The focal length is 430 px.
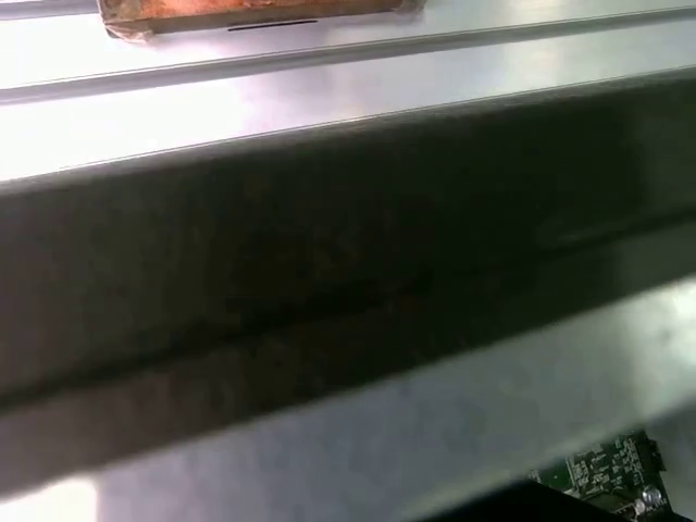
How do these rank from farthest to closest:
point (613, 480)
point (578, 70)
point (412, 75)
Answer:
1. point (578, 70)
2. point (412, 75)
3. point (613, 480)

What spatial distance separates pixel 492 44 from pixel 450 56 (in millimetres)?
27

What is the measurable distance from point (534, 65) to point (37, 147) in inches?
9.70

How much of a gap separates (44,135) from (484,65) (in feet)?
0.698

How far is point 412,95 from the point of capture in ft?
0.713

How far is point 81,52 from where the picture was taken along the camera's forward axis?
18.6cm

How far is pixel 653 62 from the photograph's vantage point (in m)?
0.253

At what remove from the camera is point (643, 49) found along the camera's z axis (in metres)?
0.253

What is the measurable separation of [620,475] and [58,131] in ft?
0.928

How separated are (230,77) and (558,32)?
0.185 metres

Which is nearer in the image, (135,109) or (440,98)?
(135,109)

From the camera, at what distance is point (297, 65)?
0.207 m

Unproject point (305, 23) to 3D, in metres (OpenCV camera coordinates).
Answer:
(-0.020, -0.119, 0.211)

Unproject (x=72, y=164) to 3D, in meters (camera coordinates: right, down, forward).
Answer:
(-0.115, -0.042, 0.179)

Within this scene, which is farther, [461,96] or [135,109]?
[461,96]

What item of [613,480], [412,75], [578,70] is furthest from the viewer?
[578,70]

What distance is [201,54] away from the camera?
0.197m

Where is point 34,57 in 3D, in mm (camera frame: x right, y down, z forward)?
(-133, -89, 182)

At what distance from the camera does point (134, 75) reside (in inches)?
7.48

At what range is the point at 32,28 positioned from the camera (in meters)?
0.184

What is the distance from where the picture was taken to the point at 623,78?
0.811 ft

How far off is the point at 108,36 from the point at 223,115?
0.061m
